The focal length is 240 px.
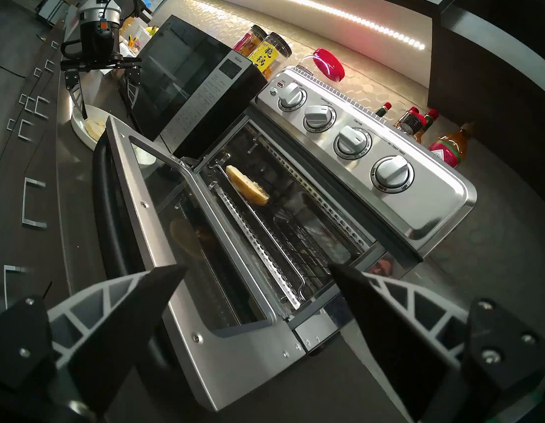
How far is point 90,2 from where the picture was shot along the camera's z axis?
293 millimetres

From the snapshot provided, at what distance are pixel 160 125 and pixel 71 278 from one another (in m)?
0.430

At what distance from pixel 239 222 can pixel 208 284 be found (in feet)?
0.355

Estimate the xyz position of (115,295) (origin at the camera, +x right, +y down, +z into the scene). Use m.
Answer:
(-0.052, 0.028, 0.073)

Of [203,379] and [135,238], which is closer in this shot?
[203,379]

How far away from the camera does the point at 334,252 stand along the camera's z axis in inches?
13.07

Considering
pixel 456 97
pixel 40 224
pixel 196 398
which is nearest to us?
pixel 196 398

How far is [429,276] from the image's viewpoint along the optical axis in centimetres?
56.4

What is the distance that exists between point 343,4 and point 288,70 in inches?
15.27

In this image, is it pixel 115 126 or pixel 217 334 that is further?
pixel 115 126

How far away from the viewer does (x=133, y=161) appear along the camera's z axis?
0.296m

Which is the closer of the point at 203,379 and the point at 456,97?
the point at 203,379

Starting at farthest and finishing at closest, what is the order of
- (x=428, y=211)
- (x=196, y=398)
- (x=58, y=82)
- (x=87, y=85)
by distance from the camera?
(x=87, y=85), (x=58, y=82), (x=428, y=211), (x=196, y=398)

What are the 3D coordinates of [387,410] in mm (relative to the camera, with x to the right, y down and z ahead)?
(252, 428, 457)

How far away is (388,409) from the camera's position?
0.462 m

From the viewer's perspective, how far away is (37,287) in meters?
0.241

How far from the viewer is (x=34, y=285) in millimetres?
241

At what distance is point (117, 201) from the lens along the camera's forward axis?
278 mm

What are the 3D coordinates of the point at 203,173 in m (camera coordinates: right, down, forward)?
(-0.137, -0.075, 0.470)

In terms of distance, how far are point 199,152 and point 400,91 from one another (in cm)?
61.9

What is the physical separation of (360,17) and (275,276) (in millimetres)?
712

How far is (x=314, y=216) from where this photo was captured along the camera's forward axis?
35.7cm

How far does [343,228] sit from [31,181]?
1.694 ft
